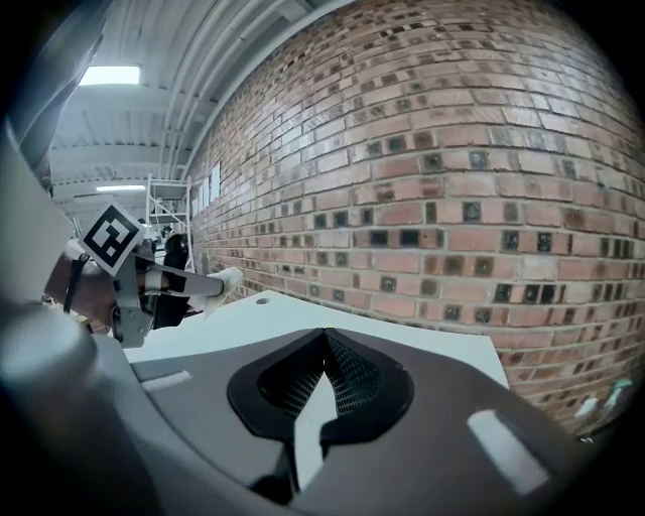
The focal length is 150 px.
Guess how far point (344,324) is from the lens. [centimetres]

Roughly 38.7 cm

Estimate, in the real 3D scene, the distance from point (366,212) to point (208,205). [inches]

Roughly 57.6 in

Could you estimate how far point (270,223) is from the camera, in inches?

Roughly 24.5 in

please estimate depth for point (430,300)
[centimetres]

Roughly 31.7 cm

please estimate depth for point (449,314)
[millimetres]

Roughly 291 mm

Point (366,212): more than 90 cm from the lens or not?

No

